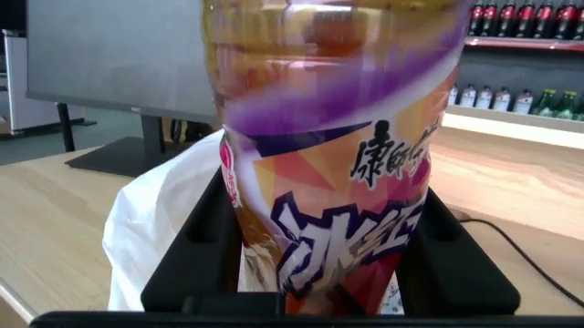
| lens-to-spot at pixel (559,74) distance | 92.8 centimeters. |
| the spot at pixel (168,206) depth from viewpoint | 26.9 centimeters. |
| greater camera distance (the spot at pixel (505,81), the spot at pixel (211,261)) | The spot at pixel (505,81). |
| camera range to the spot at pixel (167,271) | 7.1 centimeters. |
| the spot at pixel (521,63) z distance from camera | 95.7 centimeters. |
